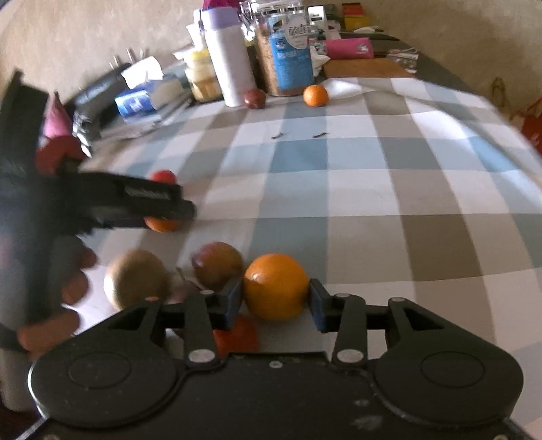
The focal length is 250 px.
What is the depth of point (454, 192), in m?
0.206
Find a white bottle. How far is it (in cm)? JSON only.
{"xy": [224, 39], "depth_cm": 33.4}
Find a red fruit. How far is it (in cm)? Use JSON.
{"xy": [240, 339], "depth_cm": 12.5}
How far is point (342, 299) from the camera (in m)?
0.092
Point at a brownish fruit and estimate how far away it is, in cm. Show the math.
Position in the image: (217, 262)
Edges: (197, 279), (236, 249)
Size in pixels = sqrt((236 - 197)**2 + (279 - 249)**2) = 49 px
Real size ~ 3.5 cm
Distance from the camera = focal length * real size / size in pixels = 250 * 3.5 / 49 = 17.9 cm
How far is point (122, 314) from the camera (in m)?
0.069
